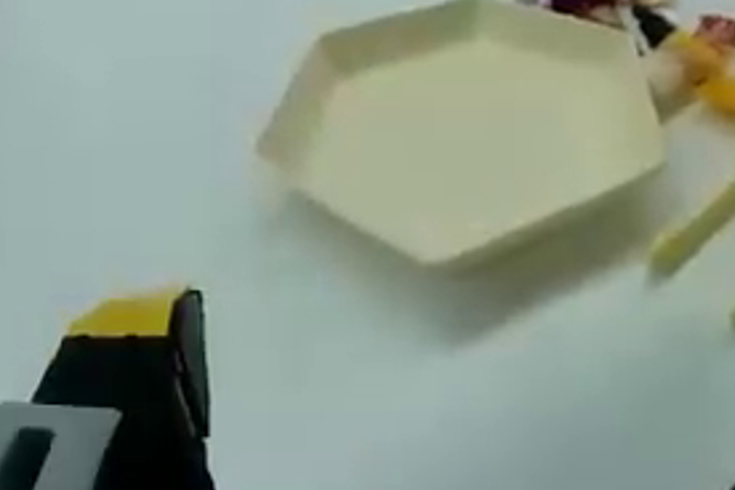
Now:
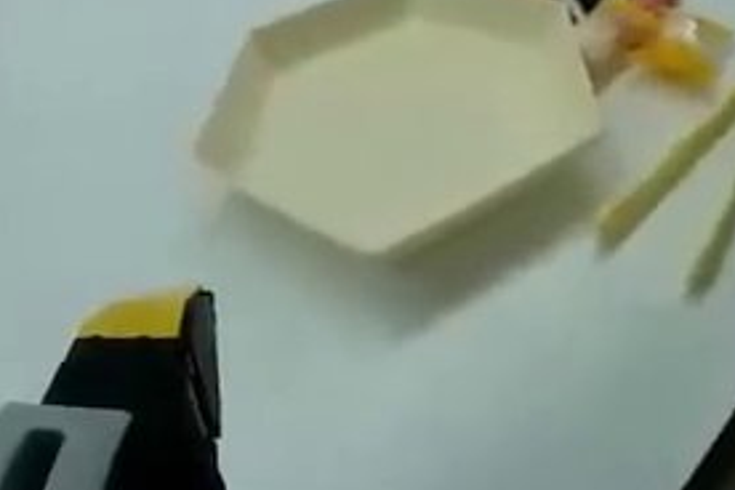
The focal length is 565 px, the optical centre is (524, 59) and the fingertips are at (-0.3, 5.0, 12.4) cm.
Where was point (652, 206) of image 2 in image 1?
[705, 240]
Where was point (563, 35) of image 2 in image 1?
[630, 67]
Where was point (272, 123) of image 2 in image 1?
[335, 129]
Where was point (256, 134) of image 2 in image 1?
[319, 138]
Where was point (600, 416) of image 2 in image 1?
[637, 441]
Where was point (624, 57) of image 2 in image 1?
[689, 92]
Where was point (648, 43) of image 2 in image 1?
[711, 80]
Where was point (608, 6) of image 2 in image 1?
[674, 42]
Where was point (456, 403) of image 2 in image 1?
[499, 416]
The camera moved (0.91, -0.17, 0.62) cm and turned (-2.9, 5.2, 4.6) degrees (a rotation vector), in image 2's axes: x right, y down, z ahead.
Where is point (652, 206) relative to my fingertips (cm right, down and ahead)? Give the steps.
Match in image 1: (705, 240)
Lens distortion: too large to triangulate
Estimated depth: about 25.6 cm
Right of the camera: about 6.1 cm
Down from the camera: about 7.0 cm
Offset = (right, down, depth) - fingertips = (6.1, 7.0, 25.6) - (-0.3, 5.0, 12.4) = (6.4, 2.0, 13.2) cm
Between the fingers? no
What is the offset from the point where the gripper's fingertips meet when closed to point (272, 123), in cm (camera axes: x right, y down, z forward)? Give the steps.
Match in image 1: (335, 129)
Lens distortion: too large to triangulate
Estimated depth: about 29.5 cm
Right of the camera: about -14.2 cm
Down from the camera: about 3.6 cm
Offset = (right, down, depth) - fingertips = (-14.2, 3.6, 29.5) - (-0.3, 5.0, 12.4) = (-13.9, -1.4, 17.1) cm
Between the fingers? no
